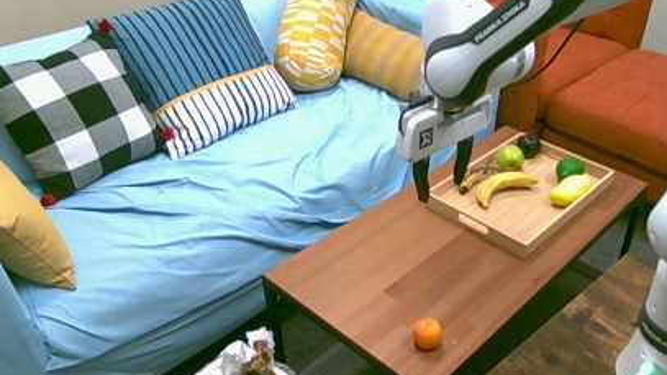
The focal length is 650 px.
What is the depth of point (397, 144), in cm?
103.5
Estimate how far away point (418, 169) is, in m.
1.085
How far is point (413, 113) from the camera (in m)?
1.012
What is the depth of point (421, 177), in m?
1.090
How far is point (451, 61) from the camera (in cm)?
86.0
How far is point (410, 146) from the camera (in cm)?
101.6
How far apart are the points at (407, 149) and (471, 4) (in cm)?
23.8
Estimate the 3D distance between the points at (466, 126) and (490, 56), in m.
0.272
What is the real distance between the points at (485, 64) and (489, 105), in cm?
27.5
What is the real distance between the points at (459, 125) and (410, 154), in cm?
11.4
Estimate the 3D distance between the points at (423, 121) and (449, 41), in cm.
17.8
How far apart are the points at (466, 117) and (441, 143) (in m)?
0.065
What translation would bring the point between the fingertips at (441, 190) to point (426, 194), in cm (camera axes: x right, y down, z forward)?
-2.8, 0.6, -4.5
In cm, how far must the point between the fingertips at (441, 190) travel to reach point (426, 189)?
5.9
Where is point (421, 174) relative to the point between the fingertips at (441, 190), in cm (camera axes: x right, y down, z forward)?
-3.8, -2.6, -6.5
